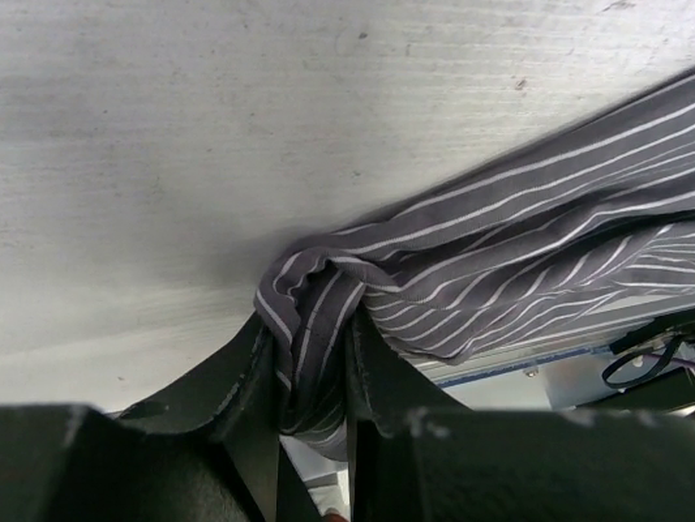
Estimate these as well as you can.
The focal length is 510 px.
Could you tell me how far apart point <646, 21> and the underwear at <548, 230> really are? Looks like 6.3 cm.
Could you tell me how far apart point <648, 401> and point <166, 116> really are? Looks like 51.9 cm.
Could you tell me how far apart point <650, 230> and point <492, 1> really are? Looks like 11.4 cm.
Could you tell me how far apart point <459, 218> and point <151, 145> really are? Looks like 7.4 cm.
Identify whichever of point <492, 1> and the underwear at <548, 230> lies farther from the camera. The farther one is the underwear at <548, 230>.
